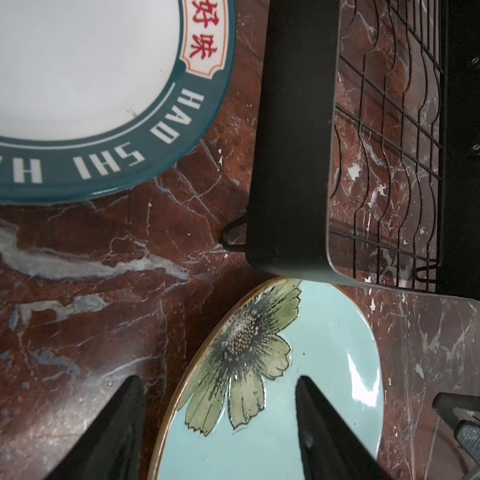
Along the approach axis only, how far from the fingertips to the lettered plate @ (4, 101)?
~2.1 inches
How much should the claw move across and up or down to aim at the lettered plate @ (4, 101)?
left 3.3 inches, up 3.4 inches
